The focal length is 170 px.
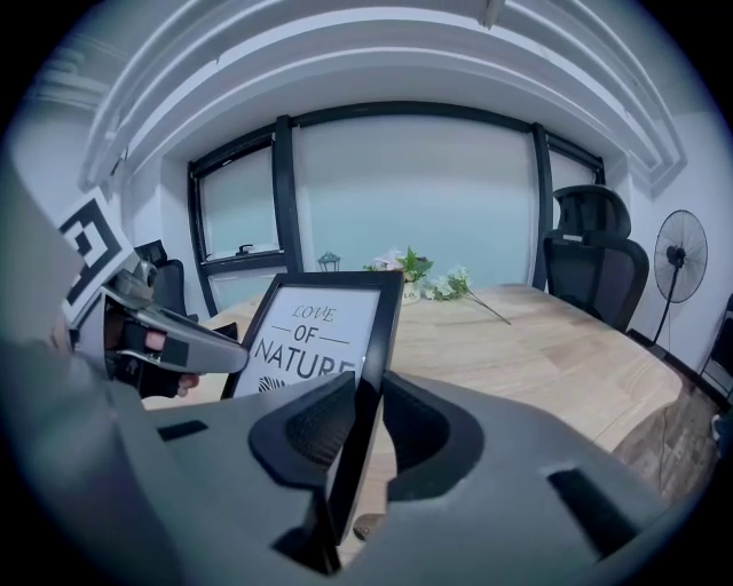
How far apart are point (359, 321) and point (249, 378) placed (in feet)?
0.39

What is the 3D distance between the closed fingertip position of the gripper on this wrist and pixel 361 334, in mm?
27

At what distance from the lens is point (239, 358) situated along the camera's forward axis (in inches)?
4.73

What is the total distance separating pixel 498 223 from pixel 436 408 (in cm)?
126.5

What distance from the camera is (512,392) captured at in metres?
0.21

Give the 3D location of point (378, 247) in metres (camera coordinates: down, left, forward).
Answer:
(-0.248, -0.051, 1.036)

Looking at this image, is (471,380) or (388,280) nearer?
(388,280)

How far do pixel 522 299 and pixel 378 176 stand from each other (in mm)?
955

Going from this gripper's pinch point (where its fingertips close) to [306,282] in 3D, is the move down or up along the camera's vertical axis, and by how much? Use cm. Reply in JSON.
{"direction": "up", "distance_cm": 5.9}

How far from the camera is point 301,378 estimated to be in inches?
4.81

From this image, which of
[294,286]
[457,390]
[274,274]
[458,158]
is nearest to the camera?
[457,390]

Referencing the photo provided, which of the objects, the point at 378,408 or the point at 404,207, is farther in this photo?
the point at 404,207

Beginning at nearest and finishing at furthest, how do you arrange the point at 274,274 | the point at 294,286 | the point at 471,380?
the point at 294,286 → the point at 471,380 → the point at 274,274

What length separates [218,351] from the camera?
10.2 centimetres

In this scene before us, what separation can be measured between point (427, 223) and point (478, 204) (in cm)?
35.6

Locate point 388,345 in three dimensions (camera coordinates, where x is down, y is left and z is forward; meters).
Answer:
(0.040, -0.013, 0.118)

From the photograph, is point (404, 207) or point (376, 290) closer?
point (376, 290)

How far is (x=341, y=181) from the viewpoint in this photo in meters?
0.93

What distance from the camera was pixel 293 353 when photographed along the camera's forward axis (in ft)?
0.43

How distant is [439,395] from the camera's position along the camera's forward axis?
0.07 m

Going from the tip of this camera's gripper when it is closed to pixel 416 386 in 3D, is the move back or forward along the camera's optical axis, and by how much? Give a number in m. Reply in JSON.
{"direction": "back", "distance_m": 0.021}

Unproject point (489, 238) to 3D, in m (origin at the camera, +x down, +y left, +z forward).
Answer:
(-0.319, -0.767, 0.958)

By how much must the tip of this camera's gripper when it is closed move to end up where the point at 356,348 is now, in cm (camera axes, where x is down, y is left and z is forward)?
(-0.8, 0.3, 1.7)

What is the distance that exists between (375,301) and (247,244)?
1326mm

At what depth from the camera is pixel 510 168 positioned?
805 mm

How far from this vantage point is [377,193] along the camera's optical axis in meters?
0.94

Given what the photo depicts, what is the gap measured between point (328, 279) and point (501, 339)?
411 millimetres
